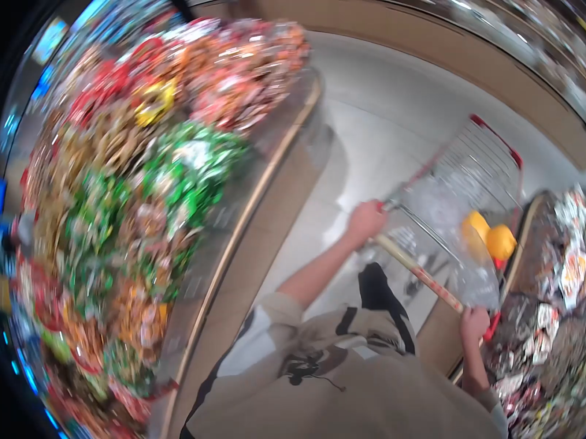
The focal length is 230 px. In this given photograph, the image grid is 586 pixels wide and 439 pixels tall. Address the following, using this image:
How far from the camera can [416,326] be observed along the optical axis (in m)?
1.425

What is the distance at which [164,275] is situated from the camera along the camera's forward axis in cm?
59.6

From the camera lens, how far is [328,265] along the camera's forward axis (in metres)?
0.439

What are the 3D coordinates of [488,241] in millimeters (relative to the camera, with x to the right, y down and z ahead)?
(644, 78, 539)

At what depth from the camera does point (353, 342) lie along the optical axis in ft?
1.095

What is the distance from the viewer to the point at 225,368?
250 mm

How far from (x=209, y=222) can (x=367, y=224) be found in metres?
0.487

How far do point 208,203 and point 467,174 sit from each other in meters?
1.199

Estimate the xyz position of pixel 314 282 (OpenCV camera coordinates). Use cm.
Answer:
(3.9, 12.3, 42.4)

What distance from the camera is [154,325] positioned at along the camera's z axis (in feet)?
1.994

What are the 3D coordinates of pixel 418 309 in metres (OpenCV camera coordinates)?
(0.881, 0.652, 1.337)

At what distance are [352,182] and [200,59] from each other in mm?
1244

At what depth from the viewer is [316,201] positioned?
147.4cm

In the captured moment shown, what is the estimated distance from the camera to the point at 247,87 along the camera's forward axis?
0.635m

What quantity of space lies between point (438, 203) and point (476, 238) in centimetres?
21.5

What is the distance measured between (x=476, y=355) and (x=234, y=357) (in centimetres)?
56.4

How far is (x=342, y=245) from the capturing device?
1.509 ft

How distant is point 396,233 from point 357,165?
0.572 metres
